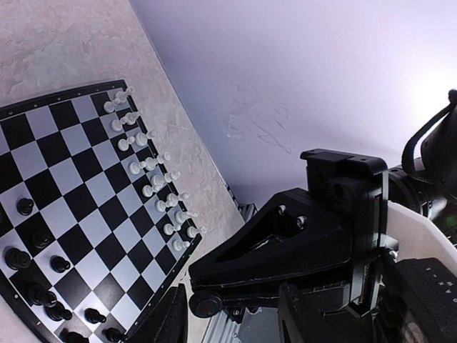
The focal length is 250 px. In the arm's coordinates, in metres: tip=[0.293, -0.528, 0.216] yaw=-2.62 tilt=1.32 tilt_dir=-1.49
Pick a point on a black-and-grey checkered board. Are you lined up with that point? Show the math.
Black-and-grey checkered board: pixel (62, 161)
Where the gripper would land if lowered straight down: (194, 299)
Offset right in the image: about -0.030 m
Offset up in the image: about 0.128 m
Image right, in the arm's axes = (cos(yaw), sin(yaw)) = (cos(-2.62), sin(-2.62)) = (-0.867, -0.498)
Image up, in the arm's axes = (-sin(yaw), cos(yaw)) = (0.498, -0.867)
Move = offset right * image right + offset up * image up = -0.030 * (-0.867, -0.498) + 0.128 * (0.498, -0.867) = (0.090, -0.096) m
Goal = tip + move = (0.293, -0.528) + (0.090, -0.096) = (0.383, -0.624) m
Length of the move = sqrt(0.090^2 + (-0.096)^2) = 0.132 m
Lined up (within 0.02 m)? 0.132 >= 0.02, so no
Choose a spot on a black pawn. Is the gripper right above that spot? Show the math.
Black pawn: pixel (93, 316)
Where the gripper would land if lowered straight down: (194, 299)
Offset right in the image: about 0.044 m (measured parallel to the ground, though from here the point appears left of the landing spot)
Offset up in the image: about -0.014 m
Image right, in the arm's axes = (cos(yaw), sin(yaw)) = (cos(-2.62), sin(-2.62)) = (-0.867, -0.498)
Image up, in the arm's axes = (-sin(yaw), cos(yaw)) = (0.498, -0.867)
Move = offset right * image right + offset up * image up = 0.044 * (-0.867, -0.498) + (-0.014) * (0.498, -0.867) = (-0.045, -0.010) m
Goal = tip + move = (0.293, -0.528) + (-0.045, -0.010) = (0.248, -0.538) m
Length of the move = sqrt((-0.045)^2 + (-0.010)^2) = 0.046 m
Lined up (within 0.02 m)? 0.046 >= 0.02, so no
